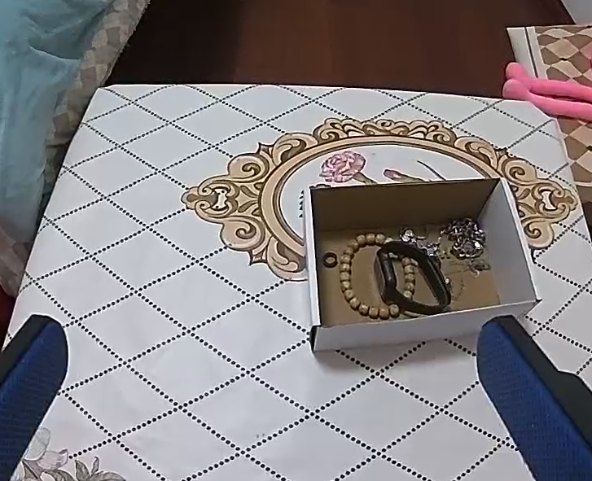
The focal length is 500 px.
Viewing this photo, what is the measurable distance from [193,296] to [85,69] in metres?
0.370

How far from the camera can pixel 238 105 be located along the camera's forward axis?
0.556 metres

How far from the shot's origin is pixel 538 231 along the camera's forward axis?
47.4 centimetres

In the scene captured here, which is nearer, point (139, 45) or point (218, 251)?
point (218, 251)

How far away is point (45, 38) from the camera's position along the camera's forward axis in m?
0.482

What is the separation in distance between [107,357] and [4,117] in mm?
257

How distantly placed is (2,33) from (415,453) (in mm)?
563

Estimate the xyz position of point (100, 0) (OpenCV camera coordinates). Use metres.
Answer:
(-0.267, -0.322, 0.587)

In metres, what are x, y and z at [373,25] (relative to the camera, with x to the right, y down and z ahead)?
(0.229, -0.609, 1.327)

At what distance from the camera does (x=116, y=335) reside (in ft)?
1.385

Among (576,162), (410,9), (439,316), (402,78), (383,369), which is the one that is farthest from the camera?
(410,9)

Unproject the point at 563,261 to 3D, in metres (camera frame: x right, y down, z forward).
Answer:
(0.270, 0.029, 0.456)

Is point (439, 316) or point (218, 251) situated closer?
point (439, 316)

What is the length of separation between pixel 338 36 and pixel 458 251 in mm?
1022

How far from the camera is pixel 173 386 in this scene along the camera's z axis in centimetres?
40.2

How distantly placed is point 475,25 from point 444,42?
15.9 centimetres

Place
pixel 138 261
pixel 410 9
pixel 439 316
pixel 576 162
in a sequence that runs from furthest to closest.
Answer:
pixel 410 9 → pixel 576 162 → pixel 138 261 → pixel 439 316

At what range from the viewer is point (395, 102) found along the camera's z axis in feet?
1.830

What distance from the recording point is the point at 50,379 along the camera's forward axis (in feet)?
0.338

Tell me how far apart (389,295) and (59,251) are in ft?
1.044

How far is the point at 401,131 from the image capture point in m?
0.537

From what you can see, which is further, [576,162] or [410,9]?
[410,9]

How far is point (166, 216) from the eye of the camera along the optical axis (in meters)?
0.483
